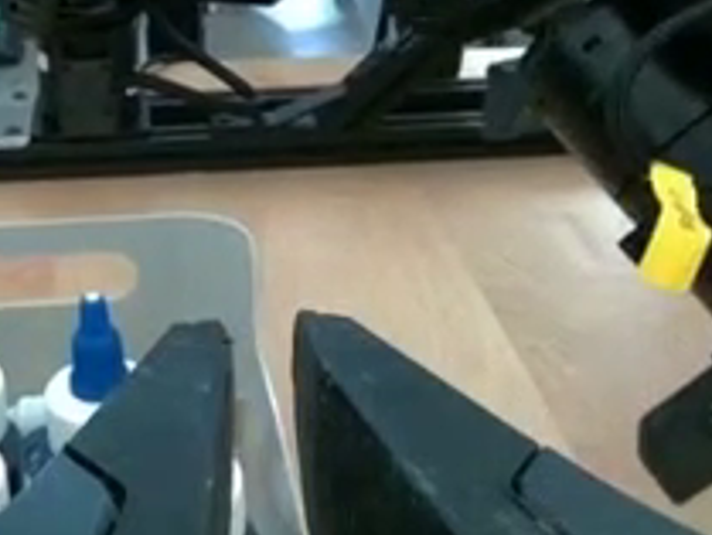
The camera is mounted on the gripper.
> camera to the spot at (546, 182) distance pls
In millimetres, please. Answer in JSON.
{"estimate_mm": 600}
> Which is nearer to us in this shot, the spot at (165, 451) or the spot at (332, 124)? Answer in JSON.
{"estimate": "spot at (165, 451)"}
> Estimate the distance between the camera and the spot at (519, 69). In millimetres, please. Answer in JSON.
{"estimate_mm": 372}
> How far back from the lens is the spot at (543, 478), in millimetres? Answer in JSON.
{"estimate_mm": 76}
